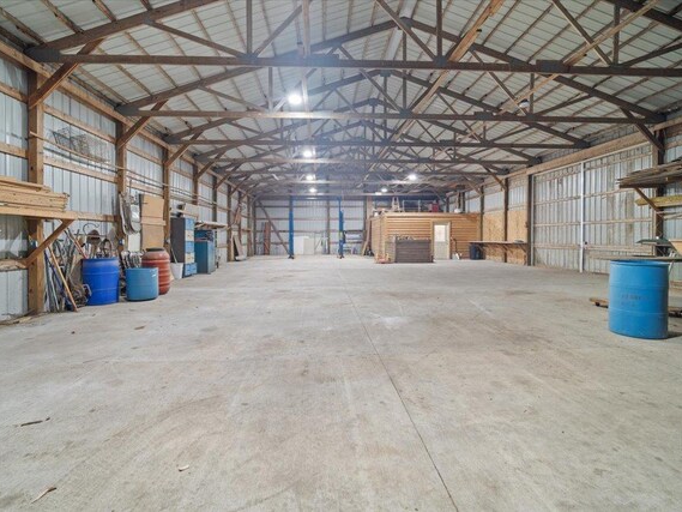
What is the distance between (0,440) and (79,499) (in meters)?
1.05

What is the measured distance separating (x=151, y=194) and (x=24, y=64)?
5.35 meters

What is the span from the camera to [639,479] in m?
1.89

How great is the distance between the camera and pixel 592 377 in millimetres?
3320

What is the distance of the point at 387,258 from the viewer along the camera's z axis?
19.2 metres

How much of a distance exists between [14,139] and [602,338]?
961 centimetres

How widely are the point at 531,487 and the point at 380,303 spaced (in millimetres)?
5299

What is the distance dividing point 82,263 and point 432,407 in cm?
749

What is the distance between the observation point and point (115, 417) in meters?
2.57

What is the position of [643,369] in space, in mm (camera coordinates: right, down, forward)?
(3029, 1142, 3509)

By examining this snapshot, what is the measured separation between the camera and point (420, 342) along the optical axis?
176 inches

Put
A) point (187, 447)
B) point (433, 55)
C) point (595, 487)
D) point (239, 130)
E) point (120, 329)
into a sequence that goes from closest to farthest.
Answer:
point (595, 487), point (187, 447), point (120, 329), point (433, 55), point (239, 130)

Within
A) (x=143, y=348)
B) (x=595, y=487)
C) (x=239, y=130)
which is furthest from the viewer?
(x=239, y=130)

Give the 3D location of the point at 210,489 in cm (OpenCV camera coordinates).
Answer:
(-68, 121, 182)

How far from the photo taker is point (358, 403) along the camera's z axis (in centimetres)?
278

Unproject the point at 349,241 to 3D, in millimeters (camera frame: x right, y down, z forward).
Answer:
(696, -1195, 29077)

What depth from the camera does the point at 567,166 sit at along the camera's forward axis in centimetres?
1439

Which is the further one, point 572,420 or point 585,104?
point 585,104

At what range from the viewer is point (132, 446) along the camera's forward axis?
2.21 metres

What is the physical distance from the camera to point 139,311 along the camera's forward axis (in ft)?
21.5

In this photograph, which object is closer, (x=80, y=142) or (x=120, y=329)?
(x=120, y=329)

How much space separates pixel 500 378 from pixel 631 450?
3.88ft

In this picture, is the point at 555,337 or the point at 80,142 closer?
the point at 555,337
